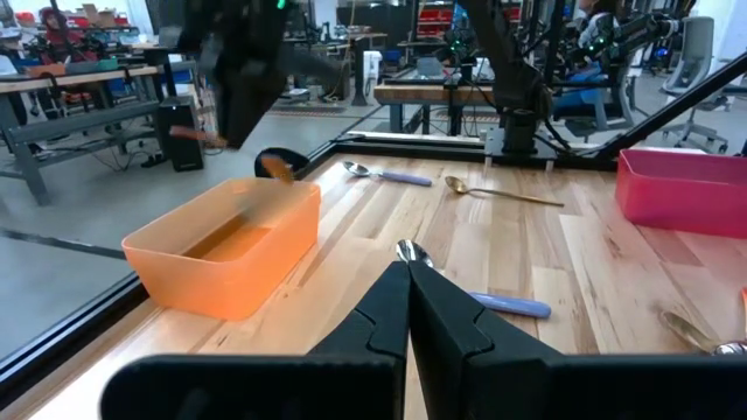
Q1. Which wording, farther from or closer to, turns 'the purple-handled spoon at (x=411, y=252) is ___ the lens than the gold spoon at (x=455, y=182)' into an incorrect statement? Format: JSON
A1. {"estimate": "farther from"}

Q2. If the image centre were the origin and the x-axis pointed right, would the orange tray at (x=211, y=285)'s x value be negative or positive? Format: JSON
A2. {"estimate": "negative"}

Q3. Switching sharp focus from the purple-handled spoon at (x=411, y=252) to the gold spoon at (x=455, y=182), should the focus distance move farther or nearer? Format: JSON
A3. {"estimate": "farther"}

Q4. If this photo were printed on thin paper and viewed from the back against a light, which side would the orange tray at (x=211, y=285) be on, right or left? Format: JSON
A4. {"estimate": "right"}

